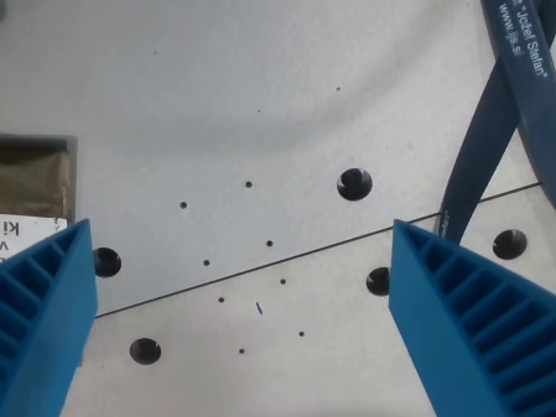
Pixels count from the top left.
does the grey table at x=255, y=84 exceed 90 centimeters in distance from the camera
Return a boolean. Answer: False
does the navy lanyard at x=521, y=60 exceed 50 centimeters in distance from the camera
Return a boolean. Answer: False
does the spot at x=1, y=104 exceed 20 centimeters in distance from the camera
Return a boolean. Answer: True
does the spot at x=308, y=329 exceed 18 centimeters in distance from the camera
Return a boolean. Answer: True
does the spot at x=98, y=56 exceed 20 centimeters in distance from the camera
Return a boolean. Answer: True
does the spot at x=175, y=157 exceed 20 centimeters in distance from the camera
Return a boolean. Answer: True
